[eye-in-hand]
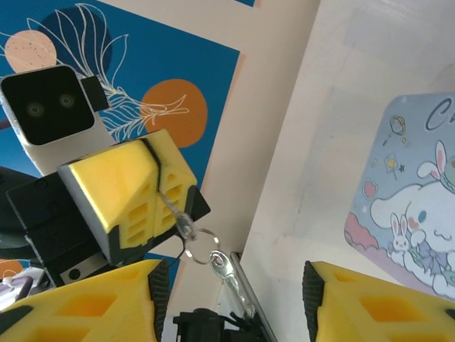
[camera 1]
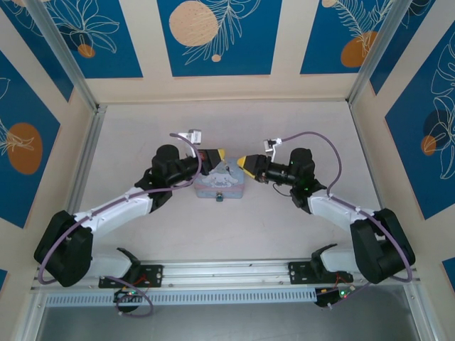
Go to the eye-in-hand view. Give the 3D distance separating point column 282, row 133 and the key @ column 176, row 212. 552 millimetres.
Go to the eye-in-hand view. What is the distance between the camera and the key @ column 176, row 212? 160 millimetres.
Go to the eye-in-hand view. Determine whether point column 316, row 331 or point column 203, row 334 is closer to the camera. Point column 316, row 331.
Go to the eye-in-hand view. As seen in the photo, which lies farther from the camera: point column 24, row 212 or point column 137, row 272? Point column 24, row 212.
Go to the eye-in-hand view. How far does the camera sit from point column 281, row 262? 527 millimetres.
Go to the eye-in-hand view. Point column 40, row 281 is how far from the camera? 308 millimetres.
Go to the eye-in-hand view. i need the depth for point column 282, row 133 679 millimetres.
